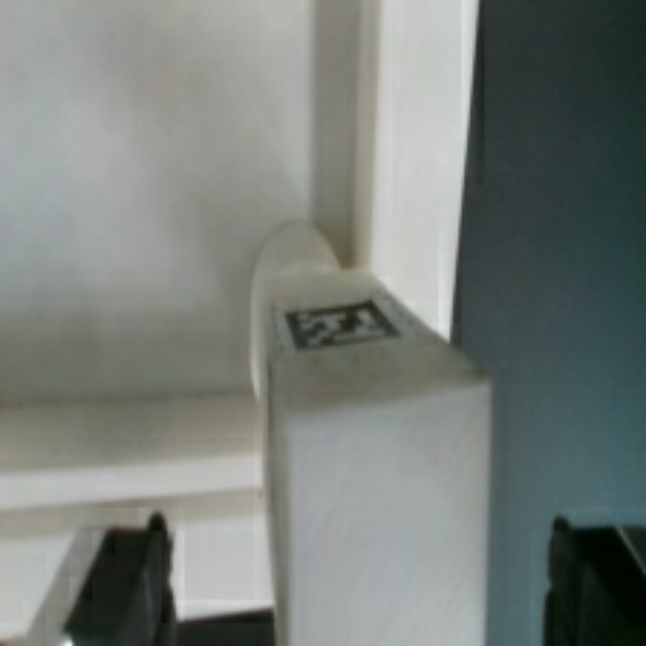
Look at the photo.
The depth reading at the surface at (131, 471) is 136 mm.
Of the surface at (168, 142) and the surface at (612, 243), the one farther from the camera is the surface at (612, 243).
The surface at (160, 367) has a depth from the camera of 159 mm.
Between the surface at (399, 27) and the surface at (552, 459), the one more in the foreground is the surface at (399, 27).
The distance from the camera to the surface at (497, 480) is 191 mm.
